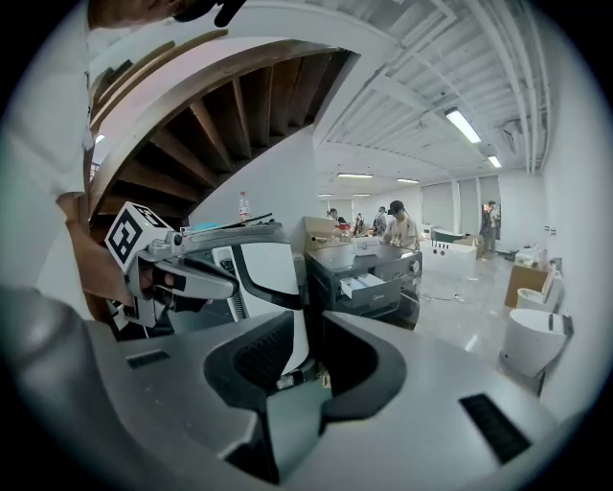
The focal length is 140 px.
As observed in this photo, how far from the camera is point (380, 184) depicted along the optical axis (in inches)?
192.94

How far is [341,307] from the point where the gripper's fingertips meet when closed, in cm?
57.3

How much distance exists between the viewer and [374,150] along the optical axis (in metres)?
2.811

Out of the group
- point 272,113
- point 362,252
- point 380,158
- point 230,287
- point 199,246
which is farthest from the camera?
point 380,158

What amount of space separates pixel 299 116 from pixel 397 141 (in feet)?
7.405

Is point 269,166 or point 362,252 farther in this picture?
point 269,166

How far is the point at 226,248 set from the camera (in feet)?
1.711

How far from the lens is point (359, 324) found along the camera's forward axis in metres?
0.080

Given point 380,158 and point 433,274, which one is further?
point 380,158

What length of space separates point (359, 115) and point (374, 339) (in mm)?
2641

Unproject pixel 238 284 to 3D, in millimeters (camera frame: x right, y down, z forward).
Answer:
(-92, 57, 180)

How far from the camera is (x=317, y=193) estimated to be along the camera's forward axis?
79.29 inches

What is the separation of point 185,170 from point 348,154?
3.301 meters

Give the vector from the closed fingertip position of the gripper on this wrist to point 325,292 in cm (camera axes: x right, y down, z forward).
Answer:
(9.5, 20.0, 59.0)

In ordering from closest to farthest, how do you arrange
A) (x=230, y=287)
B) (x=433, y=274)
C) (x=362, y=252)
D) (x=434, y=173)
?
(x=230, y=287)
(x=362, y=252)
(x=433, y=274)
(x=434, y=173)

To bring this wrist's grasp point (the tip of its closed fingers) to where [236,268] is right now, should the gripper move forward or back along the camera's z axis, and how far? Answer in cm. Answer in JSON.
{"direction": "forward", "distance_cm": 43.5}

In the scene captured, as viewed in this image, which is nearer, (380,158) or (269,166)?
(269,166)

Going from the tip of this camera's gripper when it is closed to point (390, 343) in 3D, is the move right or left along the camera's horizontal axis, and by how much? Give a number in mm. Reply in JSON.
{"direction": "right", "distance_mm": 48}

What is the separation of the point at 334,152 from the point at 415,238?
258.2cm

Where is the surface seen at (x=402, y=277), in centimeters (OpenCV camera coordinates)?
(49.5, 18.4, 66.3)

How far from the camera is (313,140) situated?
6.628 ft

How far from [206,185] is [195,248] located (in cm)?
135.5

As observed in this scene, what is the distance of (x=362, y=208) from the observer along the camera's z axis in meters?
5.569

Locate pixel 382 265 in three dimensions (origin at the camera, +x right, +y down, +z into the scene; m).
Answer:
(0.347, 0.106, 0.621)

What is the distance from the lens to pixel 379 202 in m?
5.481

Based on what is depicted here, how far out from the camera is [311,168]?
1.918 meters

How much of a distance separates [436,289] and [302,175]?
2.995m
